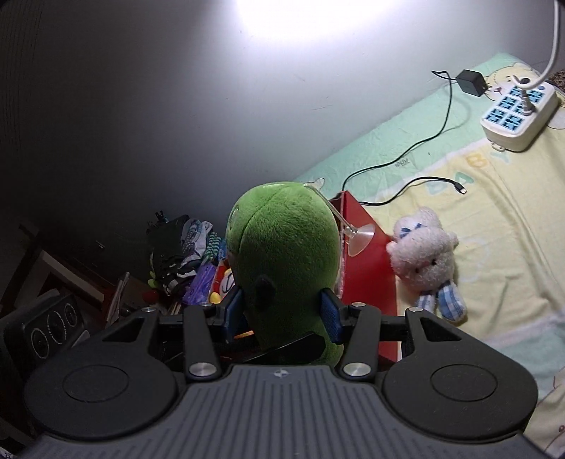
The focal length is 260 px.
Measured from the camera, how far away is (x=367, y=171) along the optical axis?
55.7 centimetres

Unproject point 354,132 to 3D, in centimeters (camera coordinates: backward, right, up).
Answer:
(-66.8, 19.5, 26.3)

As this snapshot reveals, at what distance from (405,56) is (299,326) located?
63.6 centimetres

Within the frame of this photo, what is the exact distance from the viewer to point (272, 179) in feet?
2.816

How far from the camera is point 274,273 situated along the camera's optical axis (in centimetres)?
12.5

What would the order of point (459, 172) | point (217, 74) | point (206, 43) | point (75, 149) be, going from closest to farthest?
1. point (459, 172)
2. point (206, 43)
3. point (217, 74)
4. point (75, 149)

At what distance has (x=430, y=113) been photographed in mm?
484

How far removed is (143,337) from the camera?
0.066m

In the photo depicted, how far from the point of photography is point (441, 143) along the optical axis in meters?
0.416

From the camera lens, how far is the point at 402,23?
0.413m

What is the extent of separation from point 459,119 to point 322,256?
1.591 feet

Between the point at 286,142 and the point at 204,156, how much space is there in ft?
0.956

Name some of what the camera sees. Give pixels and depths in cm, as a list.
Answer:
- black adapter [471,82]: 36.5 cm

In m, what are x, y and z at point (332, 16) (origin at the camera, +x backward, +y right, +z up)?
(-0.445, 0.113, 0.480)

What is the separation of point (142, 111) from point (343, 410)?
3.087ft

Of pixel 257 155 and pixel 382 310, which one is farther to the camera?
pixel 257 155

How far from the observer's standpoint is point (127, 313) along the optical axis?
0.977m

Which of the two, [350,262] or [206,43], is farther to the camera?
[206,43]
